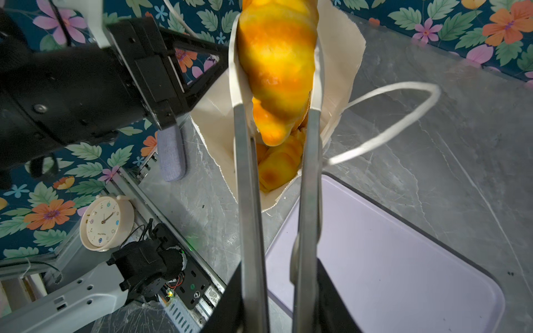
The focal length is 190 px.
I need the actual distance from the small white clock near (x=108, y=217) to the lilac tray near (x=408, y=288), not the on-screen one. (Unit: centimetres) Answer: 69.5
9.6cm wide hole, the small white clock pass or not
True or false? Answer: false
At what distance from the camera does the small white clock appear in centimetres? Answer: 47.6
